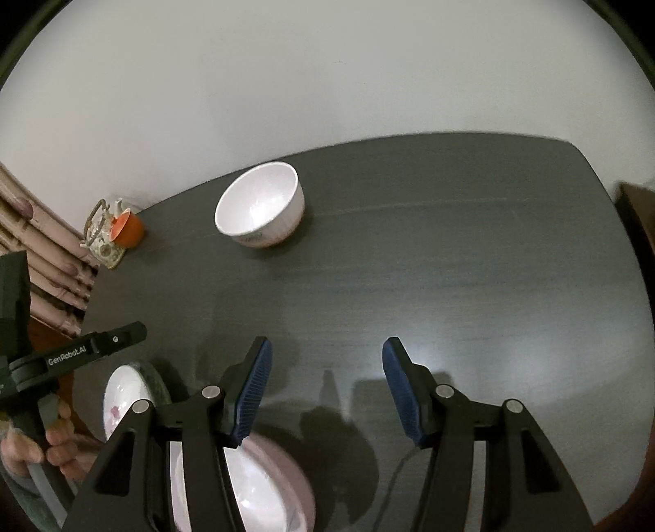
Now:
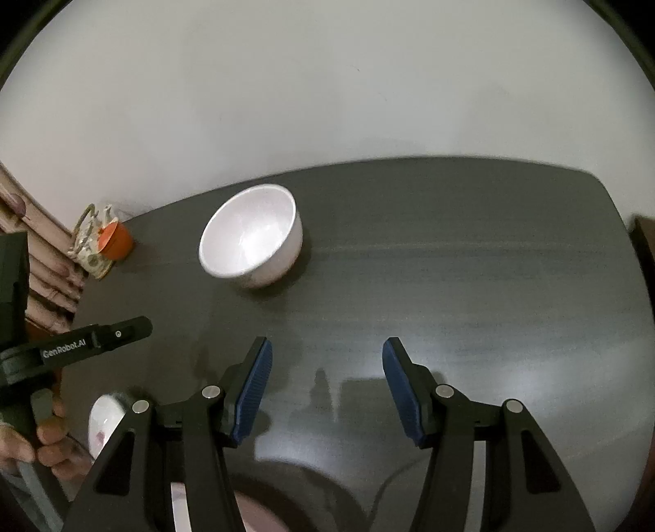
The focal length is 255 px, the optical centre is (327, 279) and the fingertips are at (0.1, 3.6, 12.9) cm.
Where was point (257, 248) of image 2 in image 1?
[265, 216]
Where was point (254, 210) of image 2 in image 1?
[261, 183]
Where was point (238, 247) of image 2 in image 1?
[249, 212]
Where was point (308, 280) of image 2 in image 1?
[310, 240]
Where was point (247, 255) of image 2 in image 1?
[256, 219]
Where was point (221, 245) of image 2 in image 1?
[234, 211]
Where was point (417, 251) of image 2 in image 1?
[407, 210]
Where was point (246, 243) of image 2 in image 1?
[255, 209]
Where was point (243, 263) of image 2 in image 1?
[253, 224]
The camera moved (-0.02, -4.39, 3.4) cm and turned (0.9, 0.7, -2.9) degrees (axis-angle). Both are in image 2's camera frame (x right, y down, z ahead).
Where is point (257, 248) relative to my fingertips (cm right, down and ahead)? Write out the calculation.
Same point in image 1: (265, 216)
Lens distortion: small
Without the rotation = (265, 216) rotated by (-0.9, -0.7, 2.9) degrees = (265, 217)
Shift in y = 217 − 248 = -31 px
Pixels from centre = 217 − 279 = -62 px
Depth = (focal length × move down − pixels from centre × move ahead) / shift = (255 × (-4.39) − (-62) × 3.4) / (-31) = (-1119.45 − (-210.8)) / (-31) = -908.65 / (-31) = 29.3 cm
Right of the camera ≈ -8.4 cm
Down from the camera ≈ -3.7 cm
Offset = (right, down, depth) − fingertips = (-8.4, -3.7, 29.3) − (0.1, 3.6, 12.9) = (-8.5, -7.3, 16.4) cm
Between the fingers? no
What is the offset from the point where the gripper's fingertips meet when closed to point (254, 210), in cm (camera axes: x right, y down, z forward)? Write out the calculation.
Same point in image 1: (261, 183)
Lens distortion: too large to triangulate
Depth ≈ 28.3 cm
Right of the camera ≈ -8.7 cm
Down from the camera ≈ -8.1 cm
Offset = (right, down, depth) − fingertips = (-8.7, -8.1, 28.3) − (0.1, 3.6, 12.9) = (-8.8, -11.7, 15.4) cm
Between the fingers? no
